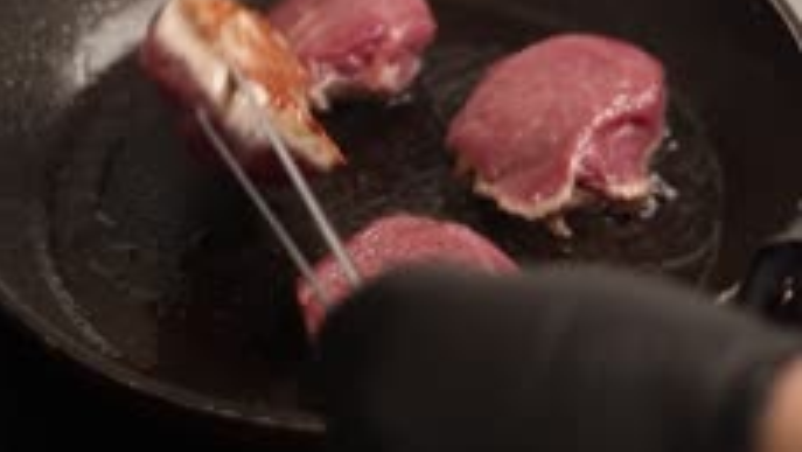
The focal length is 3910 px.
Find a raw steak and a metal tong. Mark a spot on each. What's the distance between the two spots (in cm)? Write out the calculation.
Raw steak: at (562, 124), depth ≈ 122.7 cm
Metal tong: at (295, 187), depth ≈ 123.3 cm
Gap in the image plane ≈ 8.6 cm
Depth gap = 123.3 - 122.7 = 0.6 cm
Total distance = √(gap in the image plane² + depth gap²) = √(8.6² + 0.6²) = 8.6 cm
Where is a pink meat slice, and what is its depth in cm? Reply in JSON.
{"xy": [397, 254], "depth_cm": 118.5}
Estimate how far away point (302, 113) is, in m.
1.258
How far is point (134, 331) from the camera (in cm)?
119.6
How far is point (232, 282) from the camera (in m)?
1.217
